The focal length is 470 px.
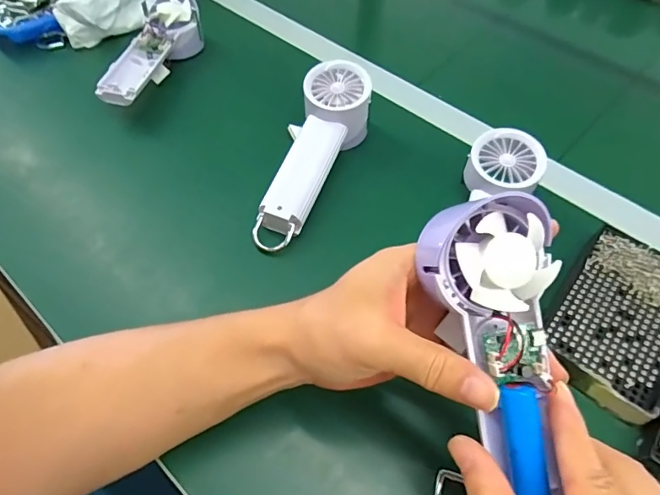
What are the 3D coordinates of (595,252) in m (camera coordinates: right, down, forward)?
(0.220, 0.004, 0.389)

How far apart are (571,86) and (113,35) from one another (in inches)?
22.35

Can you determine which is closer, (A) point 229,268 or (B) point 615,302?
(B) point 615,302

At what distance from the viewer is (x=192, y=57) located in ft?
1.869

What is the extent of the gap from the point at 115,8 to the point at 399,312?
0.540 metres

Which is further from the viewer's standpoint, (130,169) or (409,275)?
(130,169)

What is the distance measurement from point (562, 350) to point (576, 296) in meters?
0.053

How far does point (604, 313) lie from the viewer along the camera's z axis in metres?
0.360

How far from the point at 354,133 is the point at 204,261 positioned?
0.358 m

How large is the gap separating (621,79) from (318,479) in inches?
21.32

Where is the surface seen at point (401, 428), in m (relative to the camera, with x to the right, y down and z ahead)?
(0.048, 0.122, 0.317)

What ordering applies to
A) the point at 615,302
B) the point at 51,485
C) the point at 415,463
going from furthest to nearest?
the point at 615,302, the point at 415,463, the point at 51,485

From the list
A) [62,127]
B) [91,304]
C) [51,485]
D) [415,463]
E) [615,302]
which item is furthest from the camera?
[91,304]

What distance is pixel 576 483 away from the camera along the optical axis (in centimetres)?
20.8

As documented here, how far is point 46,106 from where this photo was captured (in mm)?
561

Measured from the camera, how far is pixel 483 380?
0.726ft

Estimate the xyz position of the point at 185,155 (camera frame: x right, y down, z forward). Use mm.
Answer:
(-195, -124, 630)

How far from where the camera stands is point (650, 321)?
35.5 centimetres

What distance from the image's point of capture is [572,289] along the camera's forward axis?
1.224 ft

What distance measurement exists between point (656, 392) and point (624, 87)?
14.81 inches

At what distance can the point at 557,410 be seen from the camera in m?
0.232

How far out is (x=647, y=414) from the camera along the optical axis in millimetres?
308

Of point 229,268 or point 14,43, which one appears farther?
point 229,268
